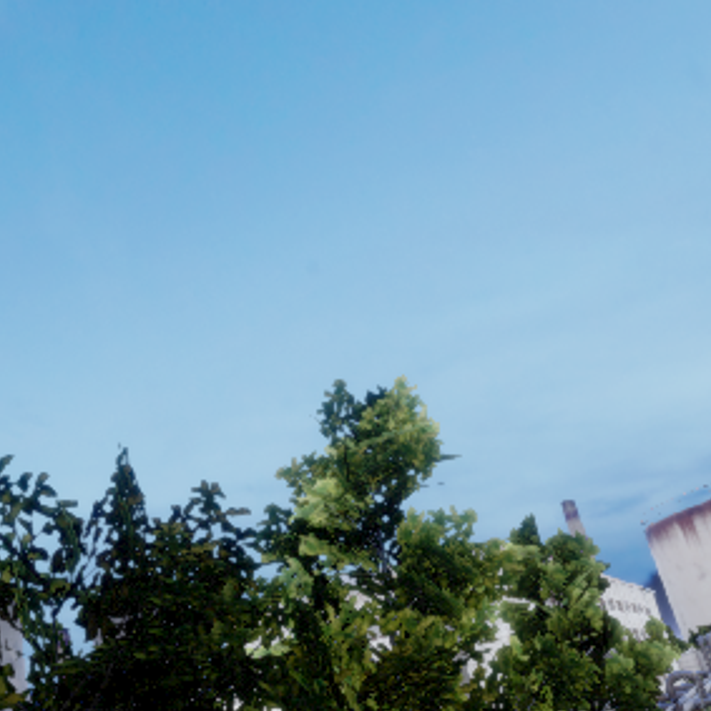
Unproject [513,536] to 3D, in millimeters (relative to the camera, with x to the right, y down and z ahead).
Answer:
(4957, 5939, 25987)

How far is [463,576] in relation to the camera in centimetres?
1186

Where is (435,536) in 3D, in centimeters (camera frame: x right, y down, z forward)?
(121, 291, 1268)

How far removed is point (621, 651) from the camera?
23760mm

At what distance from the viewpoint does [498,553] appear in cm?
1257

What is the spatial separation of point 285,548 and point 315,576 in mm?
672

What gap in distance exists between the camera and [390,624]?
1045cm

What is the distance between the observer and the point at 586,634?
24027 mm

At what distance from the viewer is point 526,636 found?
24.8 m

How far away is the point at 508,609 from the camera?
25.1 meters

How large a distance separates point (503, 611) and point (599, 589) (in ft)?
9.75

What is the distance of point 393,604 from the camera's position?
12407 millimetres

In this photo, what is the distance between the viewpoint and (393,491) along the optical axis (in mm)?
11997

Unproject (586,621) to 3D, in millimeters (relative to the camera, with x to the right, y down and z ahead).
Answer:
(6583, 7836, 23571)
